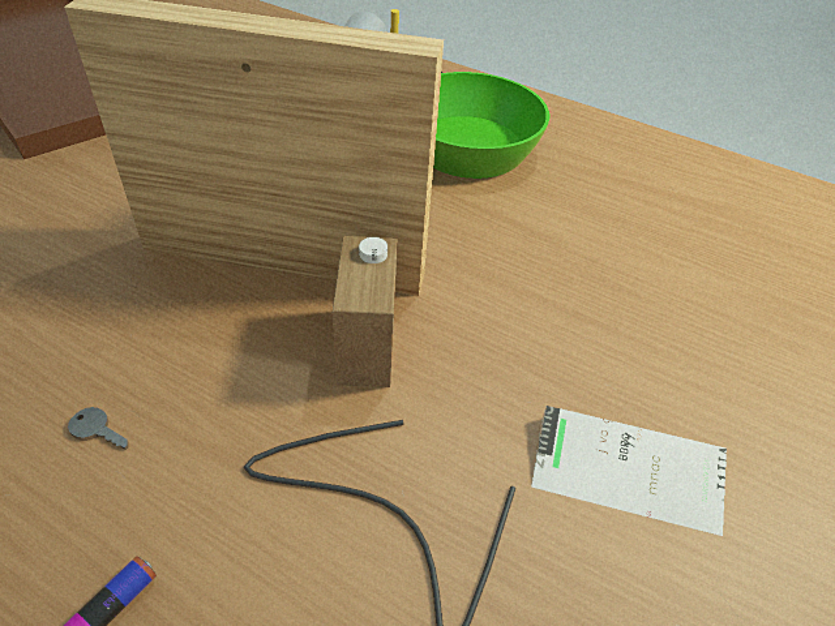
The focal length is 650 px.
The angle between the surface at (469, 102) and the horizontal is 65°.
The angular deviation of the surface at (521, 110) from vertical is 22°.
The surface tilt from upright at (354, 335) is 0°.
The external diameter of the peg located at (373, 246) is 1.7 cm.
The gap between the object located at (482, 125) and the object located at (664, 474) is 24.5 cm.
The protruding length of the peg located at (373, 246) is 0.6 cm.
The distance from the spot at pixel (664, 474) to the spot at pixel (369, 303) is 19.7 cm.
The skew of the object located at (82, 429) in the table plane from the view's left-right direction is 39°.
